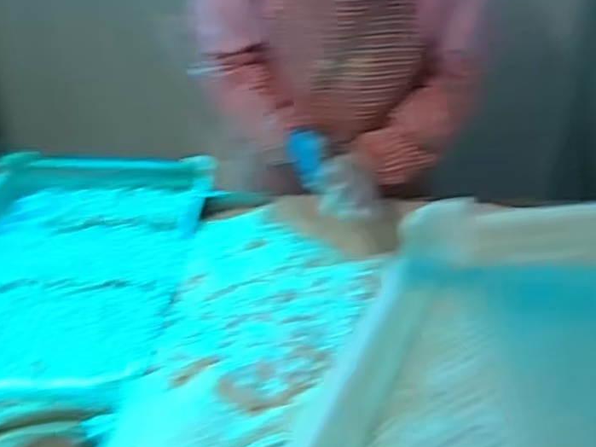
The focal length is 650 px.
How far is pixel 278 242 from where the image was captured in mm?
1039

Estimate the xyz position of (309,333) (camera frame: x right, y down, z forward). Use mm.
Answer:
(17, 137, 820)

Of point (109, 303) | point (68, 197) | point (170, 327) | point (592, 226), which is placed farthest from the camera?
point (68, 197)

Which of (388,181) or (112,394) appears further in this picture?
(388,181)

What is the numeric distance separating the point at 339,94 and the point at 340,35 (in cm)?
9.7

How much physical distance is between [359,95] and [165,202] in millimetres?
434

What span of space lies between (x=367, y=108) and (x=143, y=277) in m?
0.453

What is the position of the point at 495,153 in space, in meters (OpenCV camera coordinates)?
(0.720, -0.257, 2.292)

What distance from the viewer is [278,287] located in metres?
0.931

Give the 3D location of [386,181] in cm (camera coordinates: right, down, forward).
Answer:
(15.6, -7.3, 112.2)

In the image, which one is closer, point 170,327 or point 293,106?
point 170,327

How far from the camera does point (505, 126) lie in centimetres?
221.3

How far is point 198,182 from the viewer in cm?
131.6

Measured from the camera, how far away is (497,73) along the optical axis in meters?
2.093

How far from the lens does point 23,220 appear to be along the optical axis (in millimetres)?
1265

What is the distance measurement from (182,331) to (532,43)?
1570 mm

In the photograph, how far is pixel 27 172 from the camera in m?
1.381

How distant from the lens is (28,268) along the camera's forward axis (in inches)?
45.60

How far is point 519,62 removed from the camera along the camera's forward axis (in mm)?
2043

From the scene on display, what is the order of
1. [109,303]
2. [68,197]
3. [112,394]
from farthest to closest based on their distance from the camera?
[68,197]
[109,303]
[112,394]

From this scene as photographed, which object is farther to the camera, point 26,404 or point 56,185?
point 56,185

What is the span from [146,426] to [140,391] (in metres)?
0.073

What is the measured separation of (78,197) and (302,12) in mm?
568
